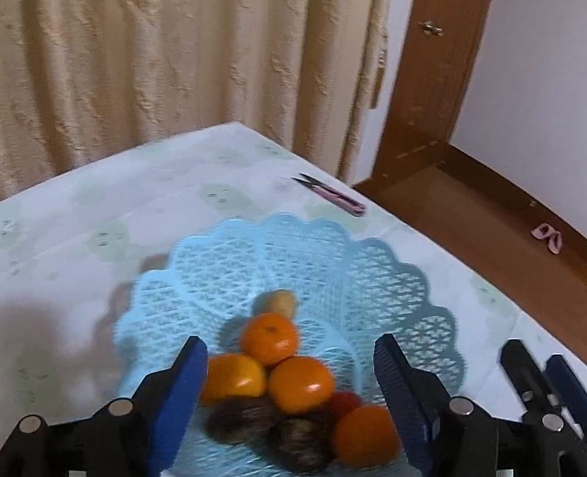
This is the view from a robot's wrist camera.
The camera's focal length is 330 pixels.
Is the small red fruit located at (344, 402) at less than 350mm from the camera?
yes

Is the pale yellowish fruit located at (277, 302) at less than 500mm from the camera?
yes

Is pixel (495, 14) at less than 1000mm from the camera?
no

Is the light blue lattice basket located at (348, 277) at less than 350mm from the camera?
yes

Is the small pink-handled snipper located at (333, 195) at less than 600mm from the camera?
yes

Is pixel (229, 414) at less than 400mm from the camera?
yes

